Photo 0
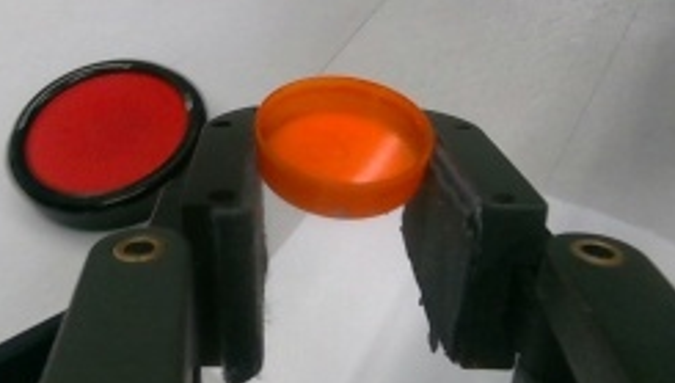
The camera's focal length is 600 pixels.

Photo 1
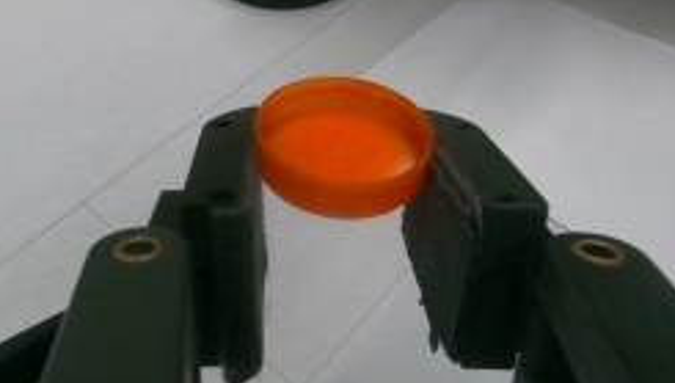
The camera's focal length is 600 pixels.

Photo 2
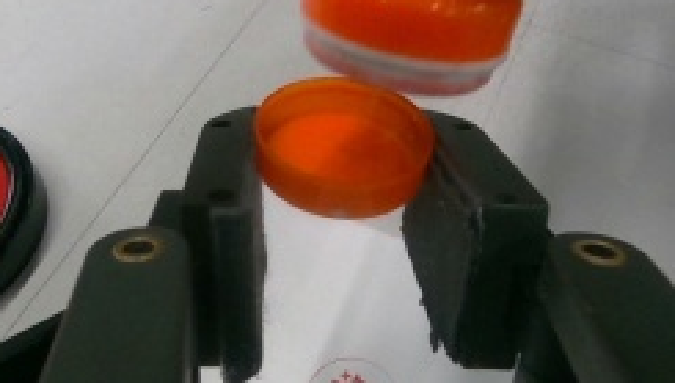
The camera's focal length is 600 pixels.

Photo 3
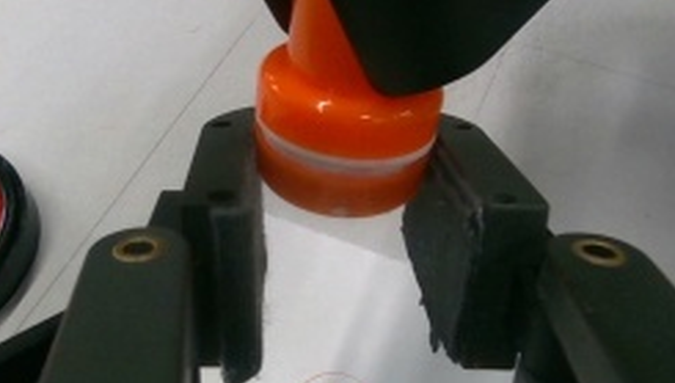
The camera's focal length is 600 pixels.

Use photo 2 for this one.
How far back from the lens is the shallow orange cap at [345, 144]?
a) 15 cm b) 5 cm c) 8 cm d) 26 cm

c)

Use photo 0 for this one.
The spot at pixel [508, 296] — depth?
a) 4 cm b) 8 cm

b)

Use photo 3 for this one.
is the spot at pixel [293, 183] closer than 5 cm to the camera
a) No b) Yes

a)

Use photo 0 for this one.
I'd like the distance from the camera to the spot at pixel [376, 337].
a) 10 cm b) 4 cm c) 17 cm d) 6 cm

c)

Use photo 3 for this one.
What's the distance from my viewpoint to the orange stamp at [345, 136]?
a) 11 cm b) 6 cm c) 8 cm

c)

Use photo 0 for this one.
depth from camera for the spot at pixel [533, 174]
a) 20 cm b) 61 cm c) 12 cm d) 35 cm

a)

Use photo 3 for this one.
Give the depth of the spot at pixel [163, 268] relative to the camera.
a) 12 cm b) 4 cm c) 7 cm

c)

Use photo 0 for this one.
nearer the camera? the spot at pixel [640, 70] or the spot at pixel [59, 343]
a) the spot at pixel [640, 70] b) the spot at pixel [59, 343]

b)

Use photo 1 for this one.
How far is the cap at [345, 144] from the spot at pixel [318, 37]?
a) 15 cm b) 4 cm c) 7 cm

a)

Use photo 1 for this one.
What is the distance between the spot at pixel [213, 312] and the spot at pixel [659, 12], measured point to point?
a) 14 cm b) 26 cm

b)

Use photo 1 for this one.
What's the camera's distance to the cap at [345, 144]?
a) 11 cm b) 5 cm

a)

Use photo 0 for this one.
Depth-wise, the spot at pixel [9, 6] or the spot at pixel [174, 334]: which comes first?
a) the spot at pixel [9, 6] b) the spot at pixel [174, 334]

b)

